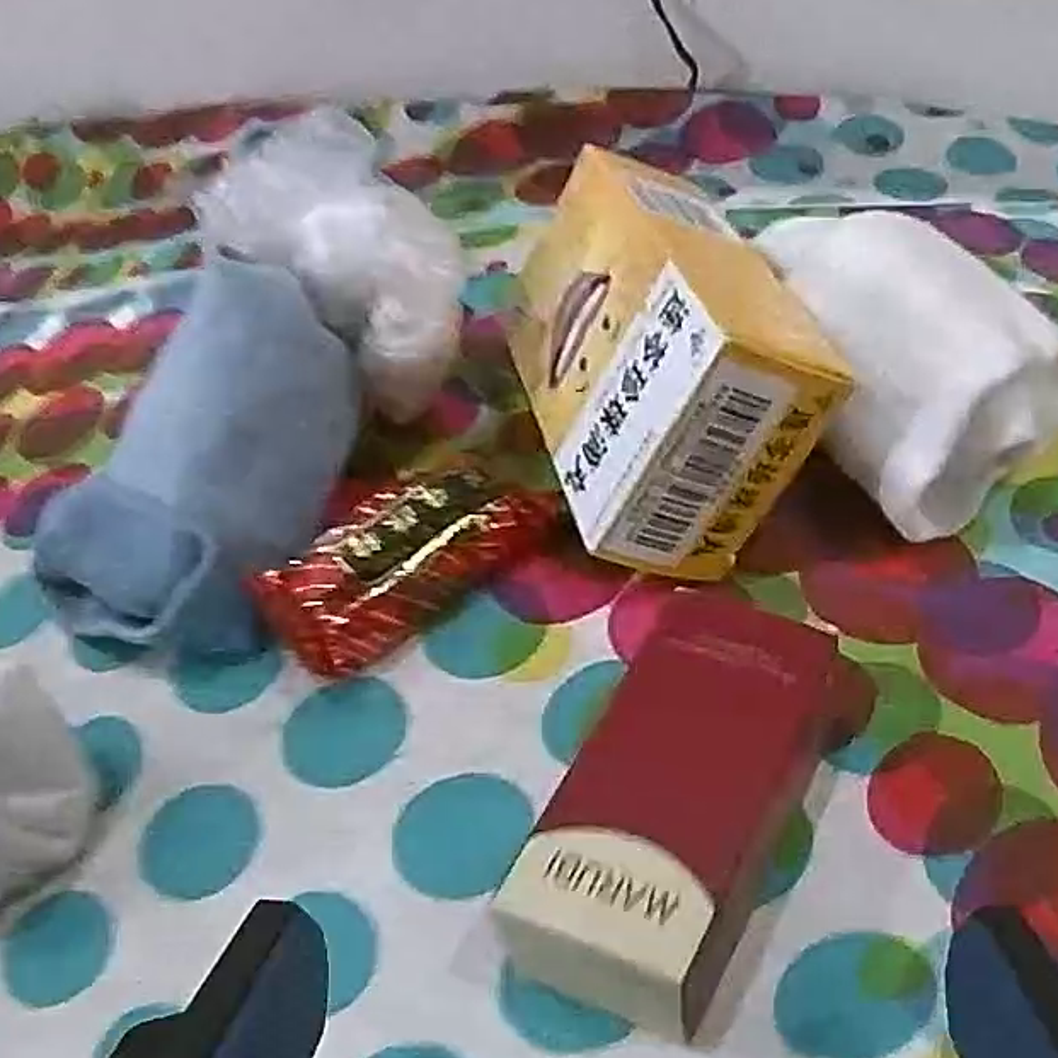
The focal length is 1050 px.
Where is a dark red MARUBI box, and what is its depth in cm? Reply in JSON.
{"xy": [690, 801], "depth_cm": 14.4}
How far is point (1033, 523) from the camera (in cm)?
21.0
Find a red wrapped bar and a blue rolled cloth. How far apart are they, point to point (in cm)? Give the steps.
Red wrapped bar: pixel (401, 563), depth ≈ 19.5 cm
Blue rolled cloth: pixel (213, 460), depth ≈ 19.4 cm
Offset across the image ≈ 4.4 cm
Depth offset = 19.5 - 19.4 = 0.1 cm
Total distance = √(offset across the image² + depth offset²) = √(4.4² + 0.1²) = 4.4 cm
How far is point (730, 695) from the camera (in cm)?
15.5
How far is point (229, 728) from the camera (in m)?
0.196
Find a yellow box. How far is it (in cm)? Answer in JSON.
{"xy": [673, 358], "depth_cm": 17.6}
